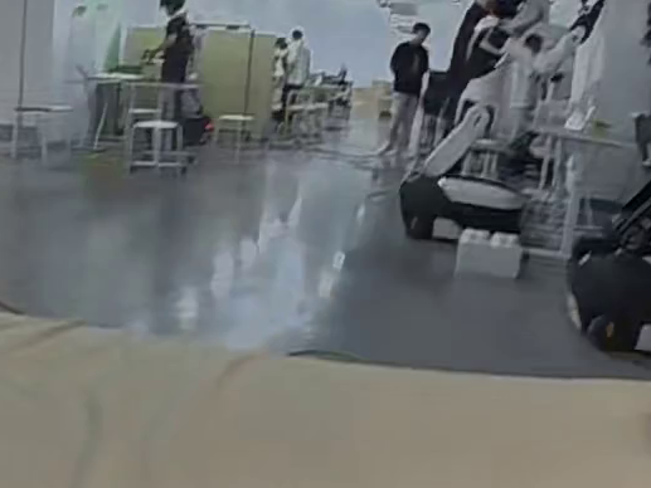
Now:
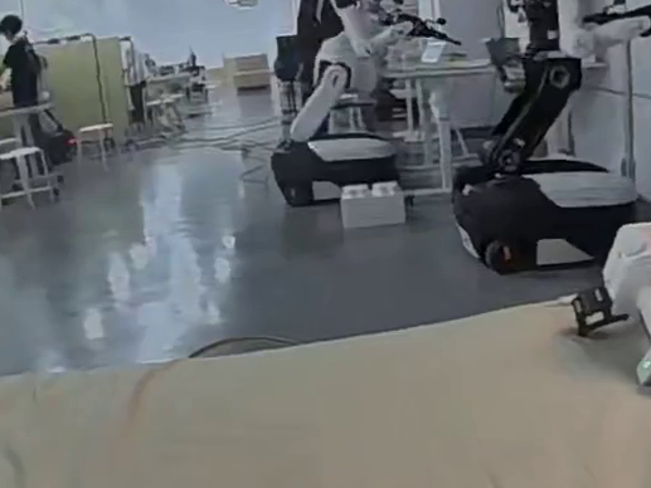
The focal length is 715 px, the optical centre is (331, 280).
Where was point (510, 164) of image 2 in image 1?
[633, 242]
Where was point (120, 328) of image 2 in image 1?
[214, 314]
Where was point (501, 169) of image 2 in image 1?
[623, 245]
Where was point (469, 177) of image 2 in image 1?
[589, 248]
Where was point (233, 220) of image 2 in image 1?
[348, 237]
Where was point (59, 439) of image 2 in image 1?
[140, 398]
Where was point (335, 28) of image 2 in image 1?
[484, 70]
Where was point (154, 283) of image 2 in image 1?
[257, 279]
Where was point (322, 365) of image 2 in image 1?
[411, 391]
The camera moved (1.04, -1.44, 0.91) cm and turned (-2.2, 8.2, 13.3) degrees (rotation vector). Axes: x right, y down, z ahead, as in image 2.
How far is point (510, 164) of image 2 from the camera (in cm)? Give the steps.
Same point in image 1: (633, 242)
Lens distortion: too large to triangulate
Depth by eye: about 267.2 cm
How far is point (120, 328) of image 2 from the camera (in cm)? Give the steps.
Same point in image 1: (214, 314)
Lens distortion: small
Without the rotation = (214, 314) rotated by (2.2, -8.2, -13.3) degrees = (115, 326)
Parallax in x = 115 - 120 = -5 px, too small to triangulate
Depth by eye: about 267.2 cm
